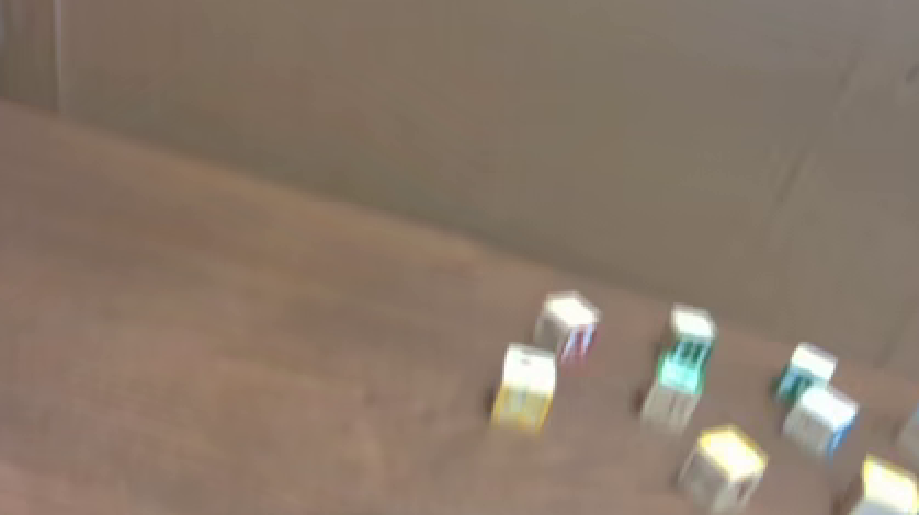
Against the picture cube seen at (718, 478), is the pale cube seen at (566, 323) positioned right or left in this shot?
left
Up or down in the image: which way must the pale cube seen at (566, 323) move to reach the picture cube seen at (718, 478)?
down
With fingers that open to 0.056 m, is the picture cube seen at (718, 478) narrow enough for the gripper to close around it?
yep
